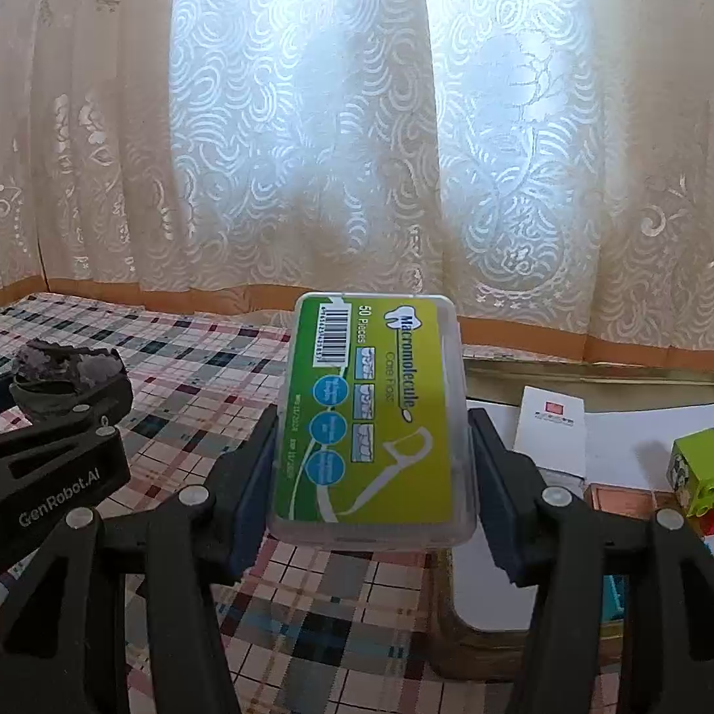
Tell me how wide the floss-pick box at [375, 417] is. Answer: roughly 4.8 cm
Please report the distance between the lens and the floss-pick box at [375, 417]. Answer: roughly 10.0 cm
